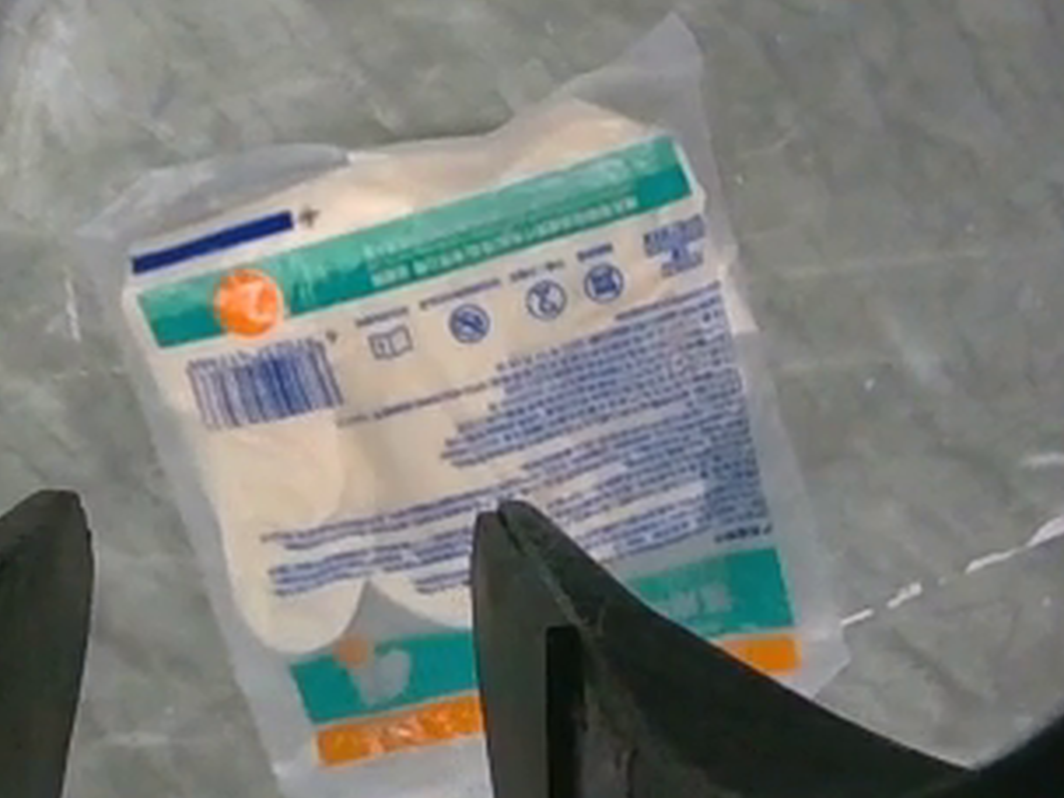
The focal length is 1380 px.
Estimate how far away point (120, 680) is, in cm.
23.8
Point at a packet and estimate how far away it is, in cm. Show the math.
Location: (393, 341)
Endpoints: (198, 549), (769, 384)
Size in the image = sqrt((769 - 198)**2 + (549 - 384)**2) = 594 px
Actual size ~ 9.5 cm
Distance from the camera = focal length * actual size / size in the image = 1380 * 9.5 / 594 = 22.1 cm
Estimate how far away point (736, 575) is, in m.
0.22
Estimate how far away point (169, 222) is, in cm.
21.1
